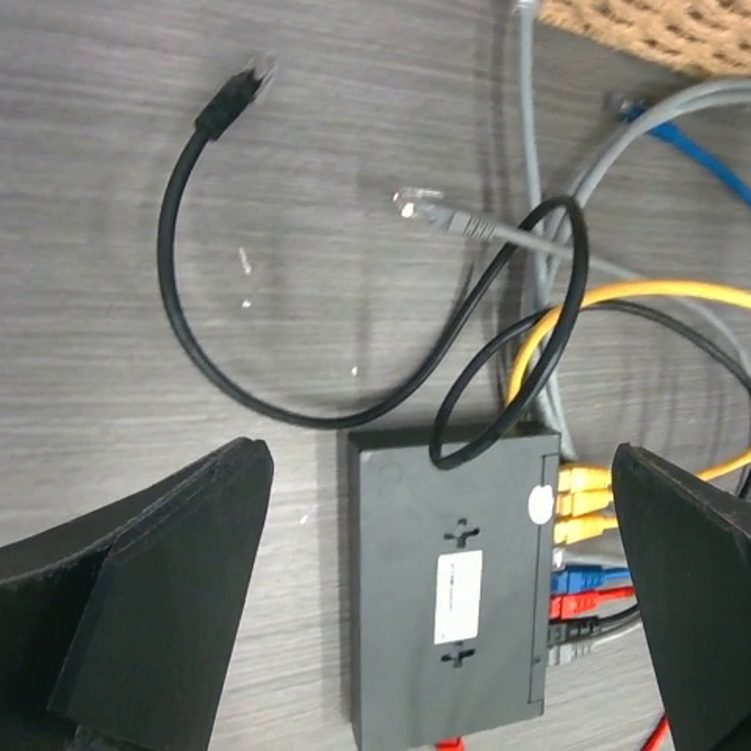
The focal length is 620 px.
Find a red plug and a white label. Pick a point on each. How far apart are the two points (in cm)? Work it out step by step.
Red plug: at (565, 606), depth ≈ 32.5 cm
White label: at (460, 570), depth ≈ 29.1 cm
Difference across the image ≈ 6.4 cm
Depth difference = 32.5 - 29.1 = 3.4 cm
Total distance = √(difference across the image² + depth difference²) = √(6.4² + 3.4²) = 7.2 cm
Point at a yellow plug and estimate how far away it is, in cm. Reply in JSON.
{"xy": [582, 528], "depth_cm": 32.1}
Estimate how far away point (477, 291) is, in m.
0.292
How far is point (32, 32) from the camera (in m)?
0.209
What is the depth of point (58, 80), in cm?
21.5
